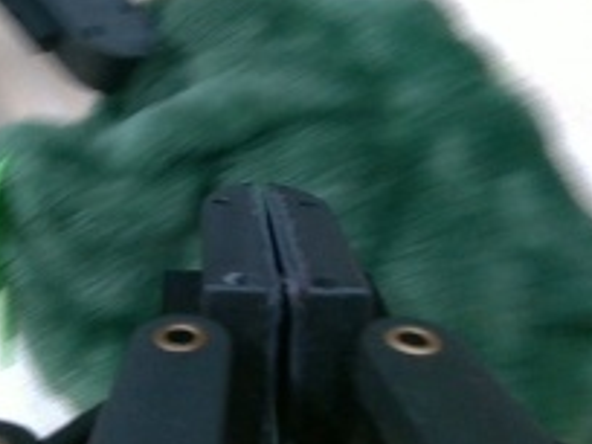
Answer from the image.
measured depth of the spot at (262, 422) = 0.08 m.
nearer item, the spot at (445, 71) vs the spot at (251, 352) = The spot at (251, 352).
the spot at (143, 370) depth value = 0.06 m.
